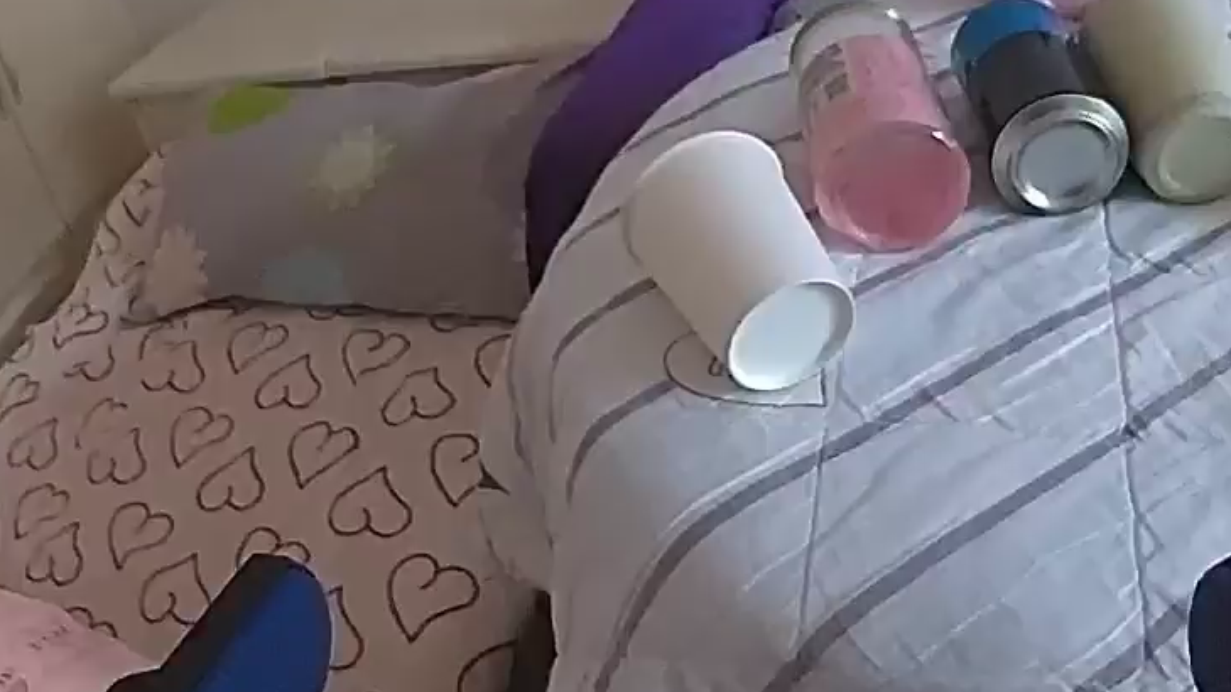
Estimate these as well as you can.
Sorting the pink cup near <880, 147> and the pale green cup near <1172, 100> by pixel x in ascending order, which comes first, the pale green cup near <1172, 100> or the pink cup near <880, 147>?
the pink cup
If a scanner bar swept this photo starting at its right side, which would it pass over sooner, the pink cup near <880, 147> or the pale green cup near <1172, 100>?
the pale green cup
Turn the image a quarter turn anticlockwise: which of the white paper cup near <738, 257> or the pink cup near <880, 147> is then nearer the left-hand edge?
the pink cup
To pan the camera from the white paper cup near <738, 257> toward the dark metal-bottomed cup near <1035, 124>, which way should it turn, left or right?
right
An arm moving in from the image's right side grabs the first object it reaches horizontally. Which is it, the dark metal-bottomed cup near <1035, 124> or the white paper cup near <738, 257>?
the dark metal-bottomed cup
